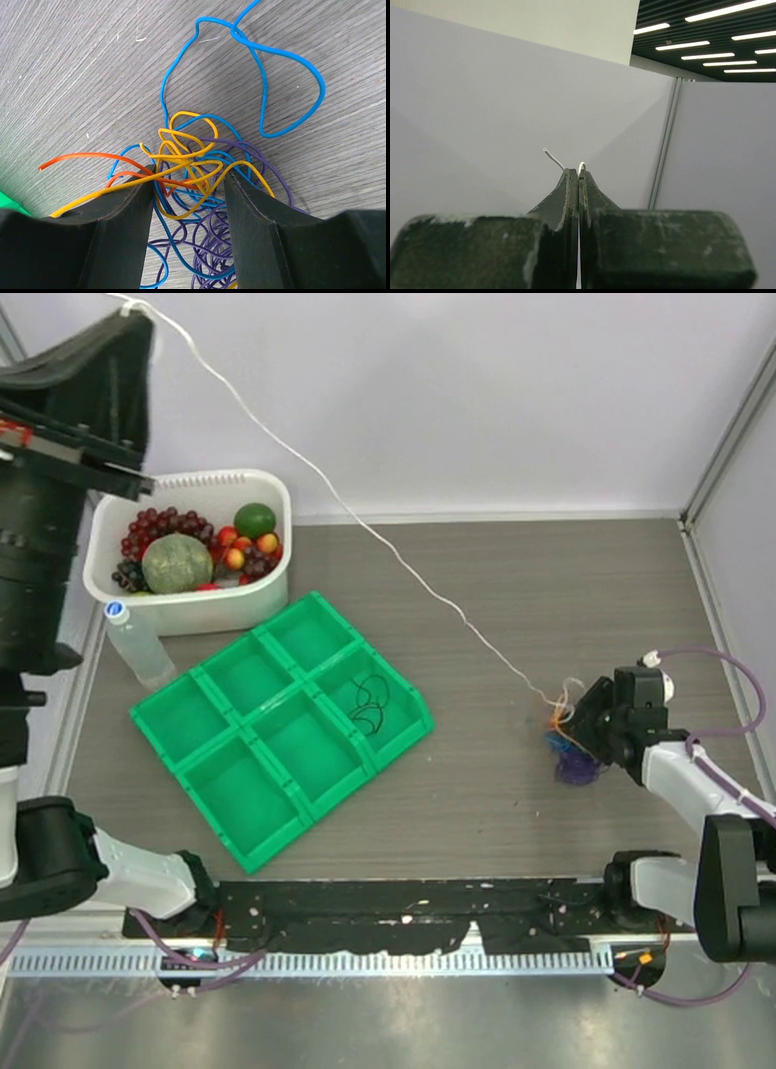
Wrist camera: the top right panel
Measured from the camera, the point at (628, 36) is 95.0 centimeters away.
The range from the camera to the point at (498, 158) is 69.7 centimeters.
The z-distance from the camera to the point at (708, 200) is 84.2 centimeters.
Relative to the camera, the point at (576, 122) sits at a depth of 78.1 centimeters.
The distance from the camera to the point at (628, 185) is 96.3 centimeters.
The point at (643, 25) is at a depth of 293.8 centimeters.
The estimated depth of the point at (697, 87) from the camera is 87.3 centimeters.
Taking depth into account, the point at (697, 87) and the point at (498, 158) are 74.1 centimeters apart.
